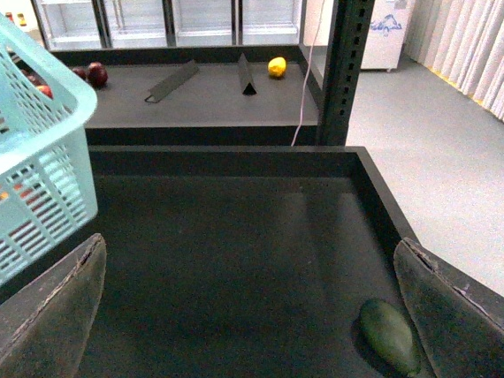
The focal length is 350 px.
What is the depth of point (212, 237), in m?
0.665
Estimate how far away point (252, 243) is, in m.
0.650
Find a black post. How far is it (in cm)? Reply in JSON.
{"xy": [349, 42], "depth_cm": 67.5}
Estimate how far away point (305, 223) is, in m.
0.689
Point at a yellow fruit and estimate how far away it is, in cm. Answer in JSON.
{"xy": [277, 66], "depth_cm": 131.9}
